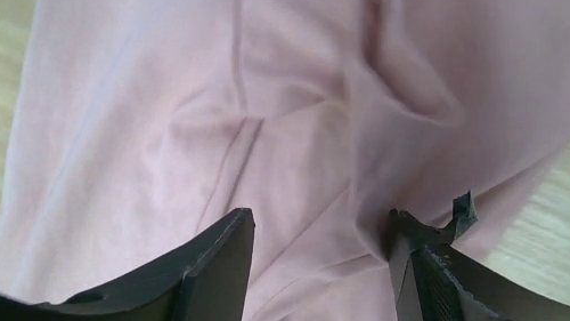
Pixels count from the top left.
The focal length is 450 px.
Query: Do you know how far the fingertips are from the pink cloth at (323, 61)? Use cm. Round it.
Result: Approx. 6 centimetres.
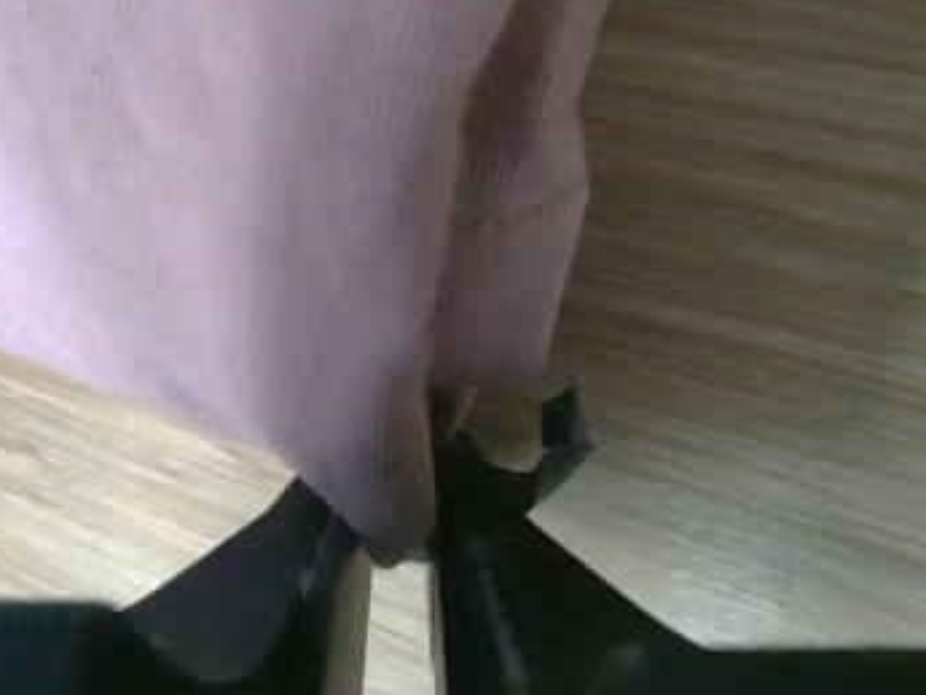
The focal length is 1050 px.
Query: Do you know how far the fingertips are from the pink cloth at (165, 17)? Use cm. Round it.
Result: Approx. 7 centimetres.
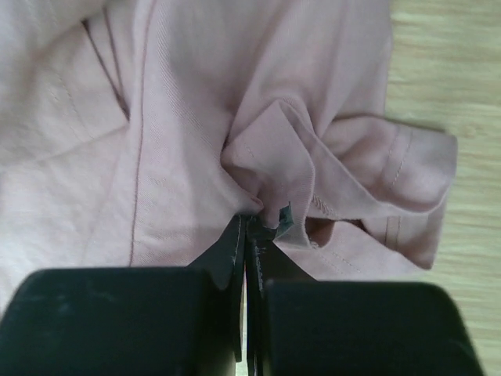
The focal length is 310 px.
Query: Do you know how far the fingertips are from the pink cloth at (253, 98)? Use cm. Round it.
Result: Approx. 6 centimetres.
